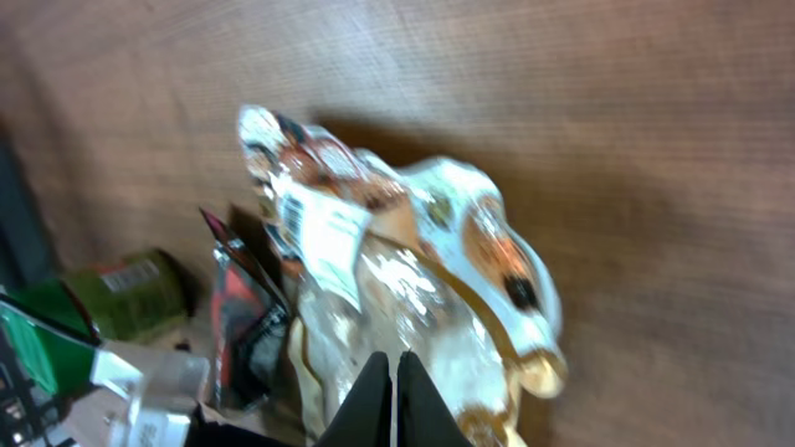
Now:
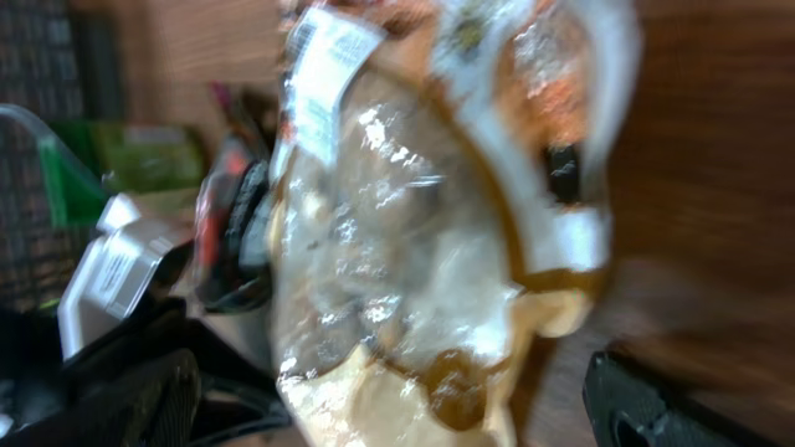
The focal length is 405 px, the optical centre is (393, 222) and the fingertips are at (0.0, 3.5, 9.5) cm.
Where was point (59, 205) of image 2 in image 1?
[43, 365]
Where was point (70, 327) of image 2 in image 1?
out of view
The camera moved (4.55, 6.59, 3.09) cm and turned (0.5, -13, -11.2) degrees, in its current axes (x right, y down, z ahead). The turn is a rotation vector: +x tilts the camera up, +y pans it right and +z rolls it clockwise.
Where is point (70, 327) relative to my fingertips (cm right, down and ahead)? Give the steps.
Same point in image 1: out of view, so can't triangulate
Depth by eye ≈ 18.2 cm
Right of the camera ≈ -14.8 cm
Down from the camera ≈ 4.8 cm
Offset = (right, down, depth) − fingertips = (-14.8, 4.8, 18.2) − (0.0, 3.5, 9.5) = (-14.8, 1.3, 8.7) cm
Between the fingers? no
